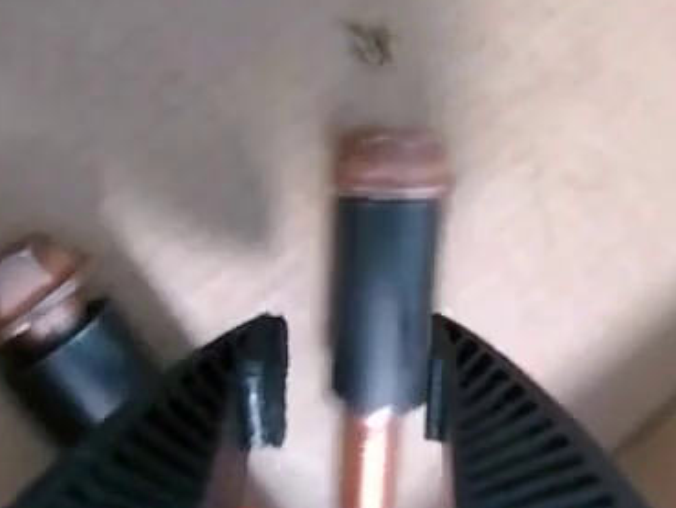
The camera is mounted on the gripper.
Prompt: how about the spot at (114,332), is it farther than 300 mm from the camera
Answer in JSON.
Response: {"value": false}

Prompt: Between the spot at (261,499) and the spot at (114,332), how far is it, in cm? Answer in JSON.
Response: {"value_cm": 5.1}

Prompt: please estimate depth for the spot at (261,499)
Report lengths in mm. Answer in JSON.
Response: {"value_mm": 170}

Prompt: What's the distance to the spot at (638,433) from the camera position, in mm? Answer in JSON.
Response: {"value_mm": 186}

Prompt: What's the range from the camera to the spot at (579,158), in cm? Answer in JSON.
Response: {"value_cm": 17.0}

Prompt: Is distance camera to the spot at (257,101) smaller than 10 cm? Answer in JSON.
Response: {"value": false}

